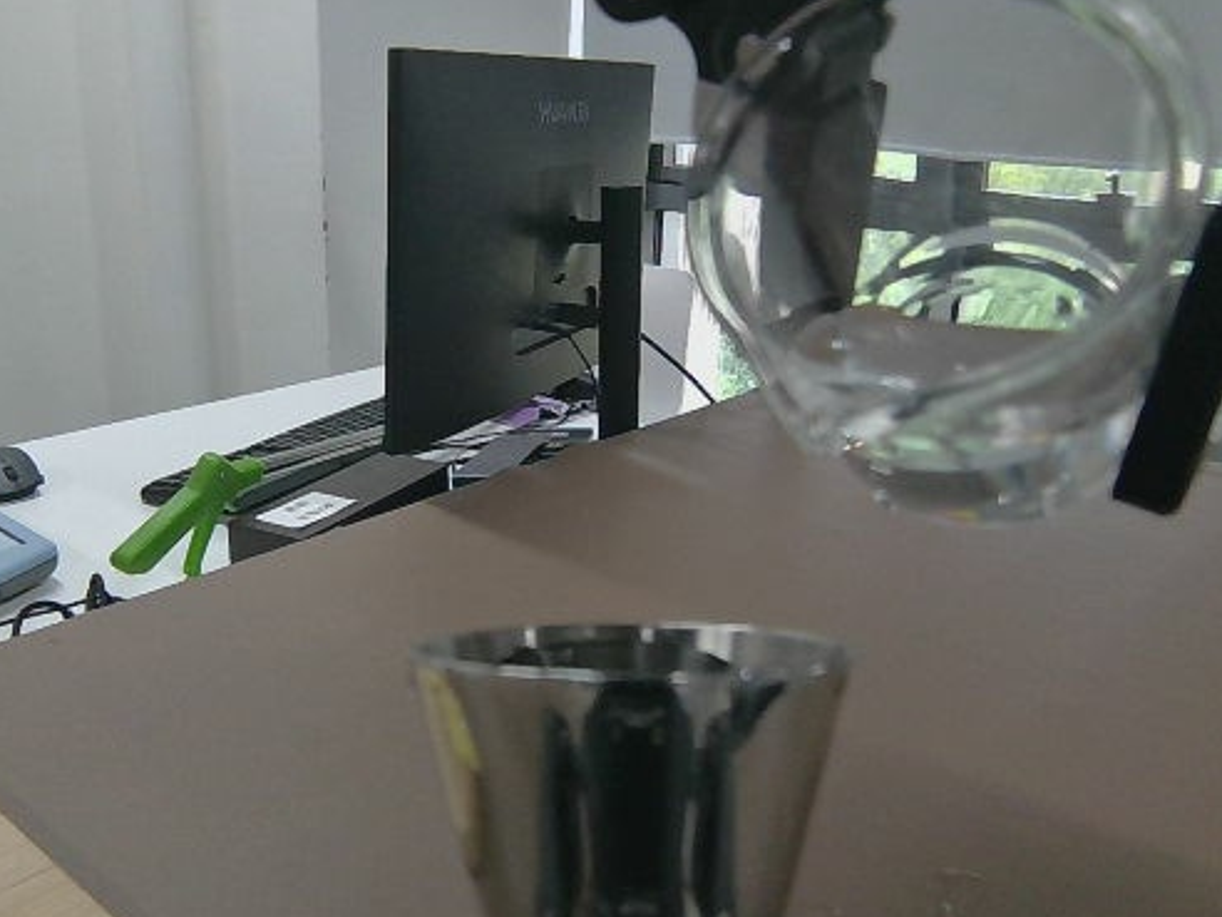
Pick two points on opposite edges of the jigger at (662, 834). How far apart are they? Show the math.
True size ≈ 4.3 cm
Edge pixels: (458, 834), (805, 834)
Size in the image = 805 − 458 = 347 px
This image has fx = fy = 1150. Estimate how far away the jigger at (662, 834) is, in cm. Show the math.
Distance from the camera = focal length × true size ÷ size in the image = 1150 × 4.3 ÷ 347 = 14.3 cm
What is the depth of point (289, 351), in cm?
252.0
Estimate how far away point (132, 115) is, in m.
2.48
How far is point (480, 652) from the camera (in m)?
0.18
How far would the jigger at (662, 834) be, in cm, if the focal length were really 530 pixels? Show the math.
Distance from the camera = focal length × true size ÷ size in the image = 530 × 4.3 ÷ 347 = 6.6 cm
